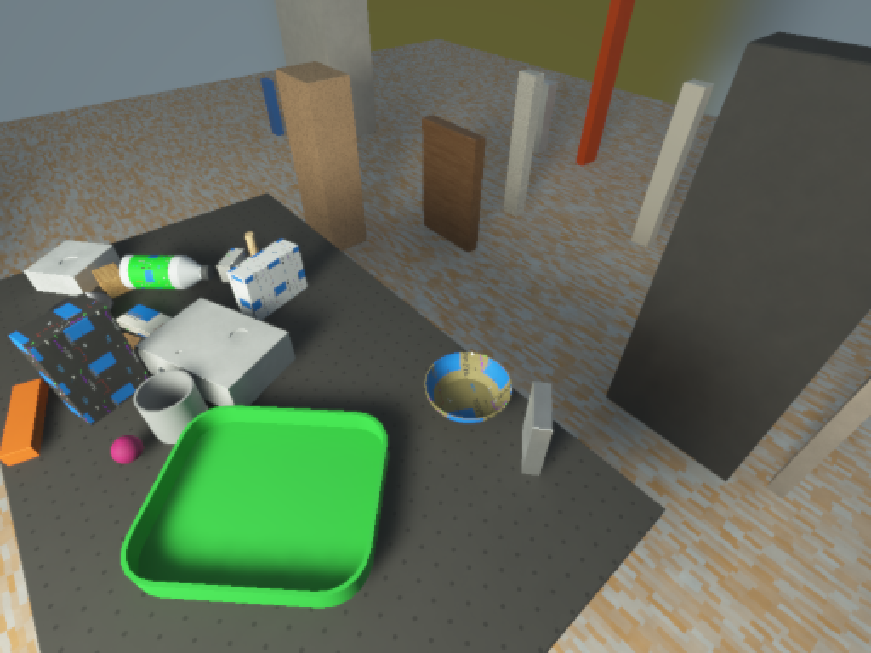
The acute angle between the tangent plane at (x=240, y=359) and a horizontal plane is 0°.
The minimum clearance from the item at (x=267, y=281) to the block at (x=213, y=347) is 42 mm.
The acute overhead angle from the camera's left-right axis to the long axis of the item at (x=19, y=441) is 64°.
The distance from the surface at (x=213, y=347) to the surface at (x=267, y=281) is 176 mm.
